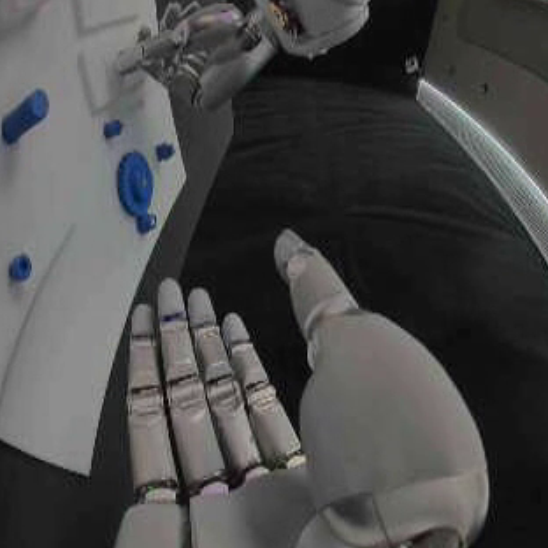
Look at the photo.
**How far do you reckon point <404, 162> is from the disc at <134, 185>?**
1365 mm

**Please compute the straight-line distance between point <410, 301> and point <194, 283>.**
737 mm

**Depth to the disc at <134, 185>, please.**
247 mm

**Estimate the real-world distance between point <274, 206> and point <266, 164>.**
316 mm

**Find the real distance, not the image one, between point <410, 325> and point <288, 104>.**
1679 mm

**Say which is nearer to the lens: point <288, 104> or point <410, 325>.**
Point <410, 325>

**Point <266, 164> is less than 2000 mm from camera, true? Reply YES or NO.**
YES

